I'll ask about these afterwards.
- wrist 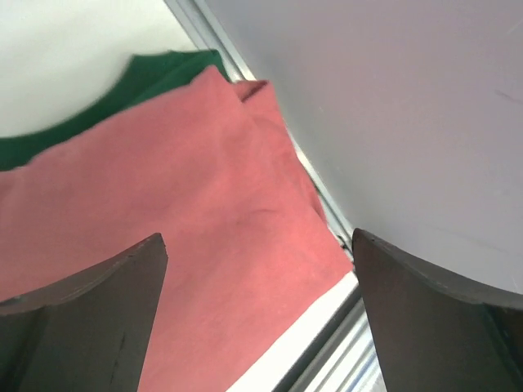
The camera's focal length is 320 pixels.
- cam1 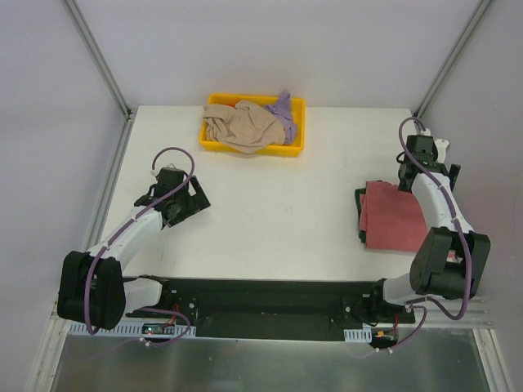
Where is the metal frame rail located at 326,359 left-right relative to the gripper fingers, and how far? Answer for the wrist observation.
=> right: 8.0 cm
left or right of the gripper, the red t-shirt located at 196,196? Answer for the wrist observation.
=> left
